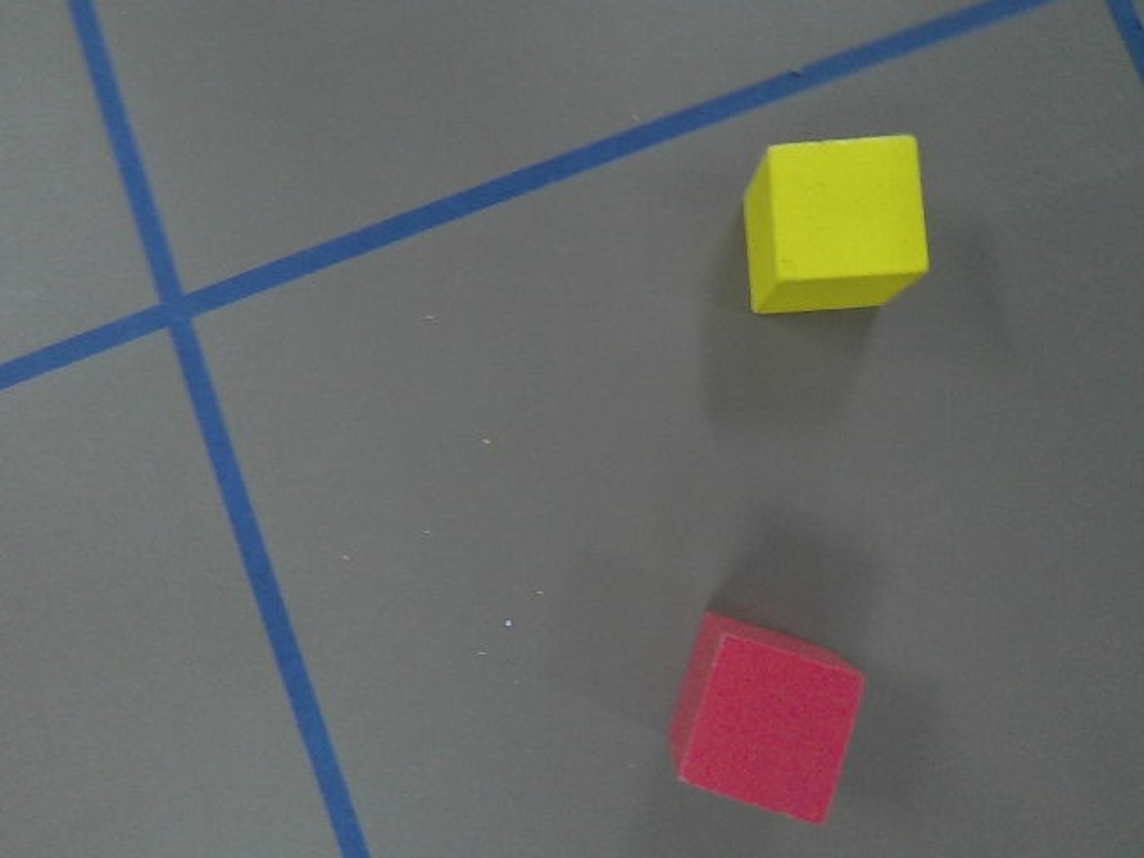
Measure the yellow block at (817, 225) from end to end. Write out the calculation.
Real size ≈ 6.2 cm
Edges: (748, 230), (922, 218)
Size in pixels = √((922 − 748)² + (230 − 218)²) = 174 px
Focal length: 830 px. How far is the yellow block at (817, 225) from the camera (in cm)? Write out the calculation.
Depth = focal length × real size ÷ size in pixels = 830 × 6.2 ÷ 174 = 29.6 cm
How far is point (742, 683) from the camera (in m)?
0.269
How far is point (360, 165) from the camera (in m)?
0.337
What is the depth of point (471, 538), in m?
0.325
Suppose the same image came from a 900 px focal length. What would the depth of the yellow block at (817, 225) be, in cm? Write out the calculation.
Depth = focal length × real size ÷ size in pixels = 900 × 6.2 ÷ 174 = 32.1 cm
